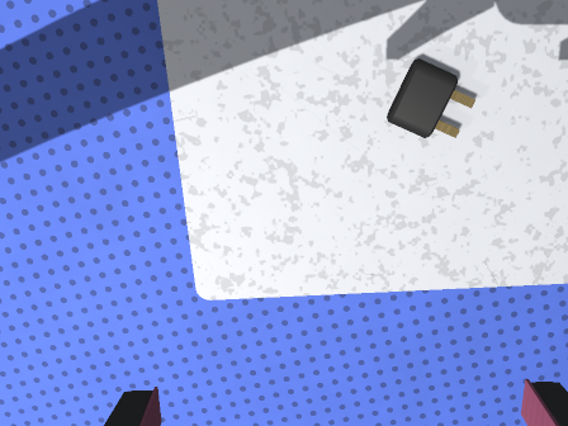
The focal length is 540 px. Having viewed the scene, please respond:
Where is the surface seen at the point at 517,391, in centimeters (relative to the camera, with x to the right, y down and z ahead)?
(19.1, 14.5, 43.9)

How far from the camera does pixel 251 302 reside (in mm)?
428

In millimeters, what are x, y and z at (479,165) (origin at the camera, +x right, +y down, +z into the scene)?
(140, -34, 380)

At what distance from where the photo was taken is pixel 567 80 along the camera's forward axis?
0.358 metres

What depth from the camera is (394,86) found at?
14.45 inches

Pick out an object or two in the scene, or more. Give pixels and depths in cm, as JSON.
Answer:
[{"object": "plug", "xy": [426, 100], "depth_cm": 35.2}]

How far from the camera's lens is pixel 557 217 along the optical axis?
38.9 cm

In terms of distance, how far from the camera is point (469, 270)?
40.6cm

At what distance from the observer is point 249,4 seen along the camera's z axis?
0.356 metres

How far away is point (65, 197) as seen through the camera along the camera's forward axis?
0.409 meters

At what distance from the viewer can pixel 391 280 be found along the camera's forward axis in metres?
0.413
